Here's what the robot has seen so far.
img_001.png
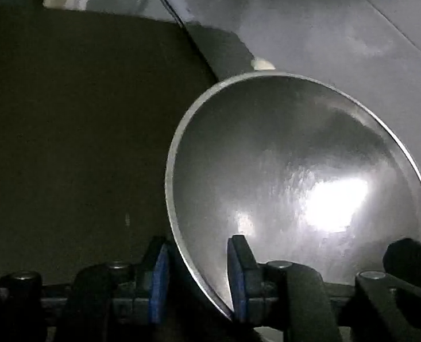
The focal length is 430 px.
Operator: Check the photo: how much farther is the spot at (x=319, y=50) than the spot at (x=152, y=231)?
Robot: ~13.3 centimeters
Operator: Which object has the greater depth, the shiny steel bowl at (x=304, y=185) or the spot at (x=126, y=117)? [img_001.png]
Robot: the spot at (x=126, y=117)
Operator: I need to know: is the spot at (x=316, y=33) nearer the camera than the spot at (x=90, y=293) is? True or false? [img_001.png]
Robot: false
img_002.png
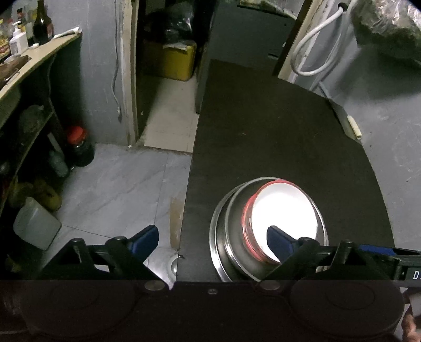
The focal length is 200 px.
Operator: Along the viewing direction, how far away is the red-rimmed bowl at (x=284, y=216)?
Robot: ~16.5 centimeters
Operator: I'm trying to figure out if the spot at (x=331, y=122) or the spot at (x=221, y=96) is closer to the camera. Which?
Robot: the spot at (x=221, y=96)
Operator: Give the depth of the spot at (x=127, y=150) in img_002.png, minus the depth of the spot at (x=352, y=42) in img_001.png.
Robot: 72.3 centimeters
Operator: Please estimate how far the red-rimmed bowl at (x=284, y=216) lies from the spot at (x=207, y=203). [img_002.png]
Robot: ~9.2 centimeters
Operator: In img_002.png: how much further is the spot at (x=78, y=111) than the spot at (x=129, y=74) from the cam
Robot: ~11.6 centimeters
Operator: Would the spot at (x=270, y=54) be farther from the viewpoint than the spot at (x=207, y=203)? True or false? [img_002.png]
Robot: true
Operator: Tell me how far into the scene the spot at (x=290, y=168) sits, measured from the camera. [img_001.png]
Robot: ~19.2 centimeters
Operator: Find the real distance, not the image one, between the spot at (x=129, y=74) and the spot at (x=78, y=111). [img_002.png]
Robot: ~40.1 centimeters
